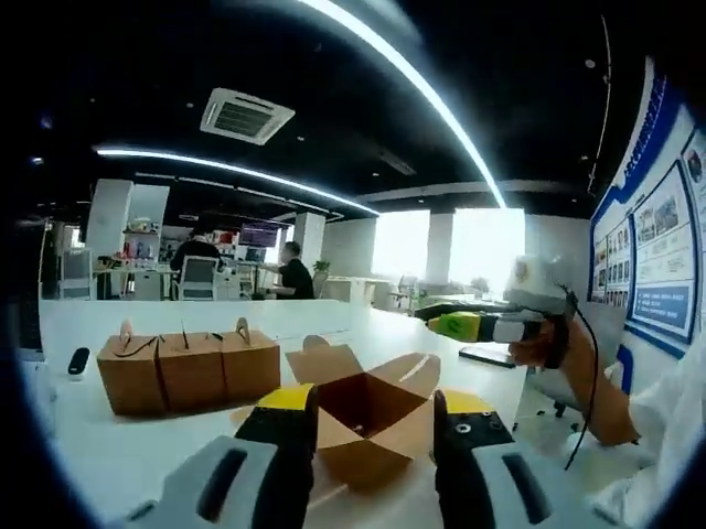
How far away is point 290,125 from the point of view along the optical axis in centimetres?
231.1

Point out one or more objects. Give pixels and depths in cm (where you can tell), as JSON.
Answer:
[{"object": "white table", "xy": [132, 463]}, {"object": "opened brown paper box", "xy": [370, 424], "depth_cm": 26.5}]

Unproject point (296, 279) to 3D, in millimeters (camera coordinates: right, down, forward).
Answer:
(-832, -56, 2528)

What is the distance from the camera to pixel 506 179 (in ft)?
9.80

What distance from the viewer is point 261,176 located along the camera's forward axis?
3.51 m

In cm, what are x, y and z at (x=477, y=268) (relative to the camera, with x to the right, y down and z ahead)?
(204.2, -30.7, 412.6)

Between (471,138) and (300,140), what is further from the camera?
(300,140)

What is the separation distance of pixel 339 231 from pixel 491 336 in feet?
19.39

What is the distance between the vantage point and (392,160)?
3.30 meters

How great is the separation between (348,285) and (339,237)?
1896mm

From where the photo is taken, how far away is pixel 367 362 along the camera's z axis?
520 mm

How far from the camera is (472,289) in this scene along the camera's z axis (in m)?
3.06

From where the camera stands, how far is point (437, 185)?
12.818ft

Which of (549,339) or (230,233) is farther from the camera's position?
(230,233)

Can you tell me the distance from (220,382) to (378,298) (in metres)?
4.83

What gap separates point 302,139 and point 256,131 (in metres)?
0.68

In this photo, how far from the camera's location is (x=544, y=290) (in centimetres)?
20.6

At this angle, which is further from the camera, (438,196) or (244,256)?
(438,196)
